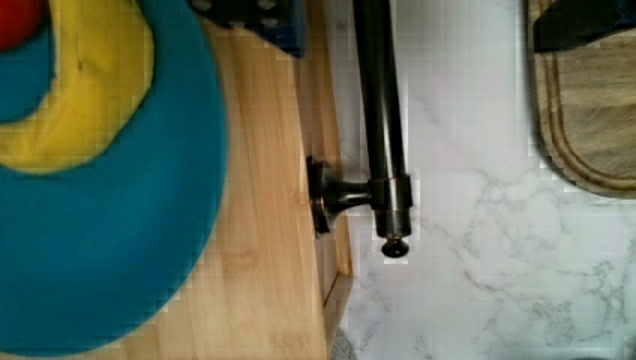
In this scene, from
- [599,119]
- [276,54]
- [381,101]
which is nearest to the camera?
[276,54]

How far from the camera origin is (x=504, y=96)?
0.336m

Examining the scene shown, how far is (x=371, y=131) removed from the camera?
0.884 feet

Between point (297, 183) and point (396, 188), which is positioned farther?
point (396, 188)

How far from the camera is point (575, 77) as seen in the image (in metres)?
0.314

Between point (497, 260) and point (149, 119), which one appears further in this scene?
point (497, 260)

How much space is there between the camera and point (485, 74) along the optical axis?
33.7 cm

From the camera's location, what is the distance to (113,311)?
0.249 metres

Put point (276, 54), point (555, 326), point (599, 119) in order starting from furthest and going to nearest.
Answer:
point (555, 326) → point (599, 119) → point (276, 54)

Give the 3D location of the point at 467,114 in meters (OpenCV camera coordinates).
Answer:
(0.105, -0.045, 0.343)

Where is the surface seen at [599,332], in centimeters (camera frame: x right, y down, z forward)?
(20.7, 11.8, 34.9)

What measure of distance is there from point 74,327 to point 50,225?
59mm

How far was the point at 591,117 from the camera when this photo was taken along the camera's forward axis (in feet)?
1.032

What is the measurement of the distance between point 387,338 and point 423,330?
30mm

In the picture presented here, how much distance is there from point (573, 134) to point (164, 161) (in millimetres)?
266

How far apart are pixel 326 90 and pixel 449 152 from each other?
0.104 m

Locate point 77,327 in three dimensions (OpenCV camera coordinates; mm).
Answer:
(-135, 83, 253)

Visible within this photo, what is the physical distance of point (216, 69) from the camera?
0.236 metres

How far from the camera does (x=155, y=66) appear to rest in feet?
0.780

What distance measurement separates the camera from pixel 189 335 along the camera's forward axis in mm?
263

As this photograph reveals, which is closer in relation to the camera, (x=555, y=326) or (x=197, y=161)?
(x=197, y=161)

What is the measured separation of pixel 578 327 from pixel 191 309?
0.934ft

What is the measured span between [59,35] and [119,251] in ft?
0.385
